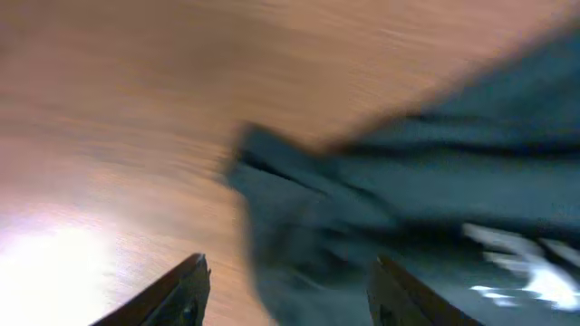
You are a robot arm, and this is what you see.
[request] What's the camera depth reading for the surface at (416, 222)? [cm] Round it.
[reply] 26 cm.
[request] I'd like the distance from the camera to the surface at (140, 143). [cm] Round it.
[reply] 28 cm.
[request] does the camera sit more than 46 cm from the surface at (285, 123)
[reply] No.
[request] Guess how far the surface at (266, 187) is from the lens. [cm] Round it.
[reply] 27 cm.
